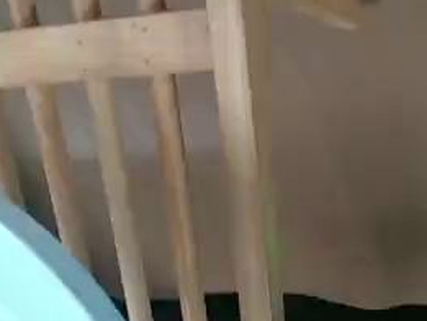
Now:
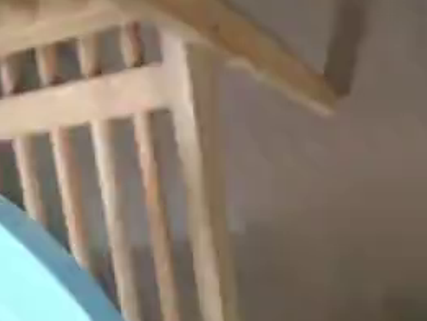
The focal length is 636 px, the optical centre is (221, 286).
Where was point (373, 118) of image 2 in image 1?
[399, 30]
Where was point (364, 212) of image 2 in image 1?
[367, 130]
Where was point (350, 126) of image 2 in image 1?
[370, 38]
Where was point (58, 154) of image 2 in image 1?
[45, 122]
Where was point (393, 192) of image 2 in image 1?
[405, 111]
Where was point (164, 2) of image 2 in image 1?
out of view
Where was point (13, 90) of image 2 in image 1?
out of view
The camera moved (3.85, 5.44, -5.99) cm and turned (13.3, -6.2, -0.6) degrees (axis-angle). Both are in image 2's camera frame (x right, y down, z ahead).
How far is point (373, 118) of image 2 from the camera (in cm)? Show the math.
Same point in image 1: (399, 30)
Lens distortion: small
Corrected for the turn = (399, 30) rotated by (-13.3, 6.2, 0.6) degrees = (464, 186)
Disparity in x = 464 - 373 = 91 px
Pixels from centre = 464 - 221 = 243 px
Depth = (focal length * move right - pixels from centre * move ahead) / disparity = (636 * 3.85 - 243 * (-5.99)) / 91 = (2448.6 - (-1455.57)) / 91 = 3904.17 / 91 = 42.9 cm
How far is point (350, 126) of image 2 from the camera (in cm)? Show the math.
Same point in image 1: (370, 38)
Lens distortion: small
Corrected for the turn = (370, 38) rotated by (-13.3, 6.2, 0.6) degrees = (435, 194)
Disparity in x = 435 - 350 = 85 px
Pixels from centre = 435 - 221 = 214 px
Depth = (focal length * move right - pixels from centre * move ahead) / disparity = (636 * 3.85 - 214 * (-5.99)) / 85 = (2448.6 - (-1281.86)) / 85 = 3730.46 / 85 = 43.9 cm
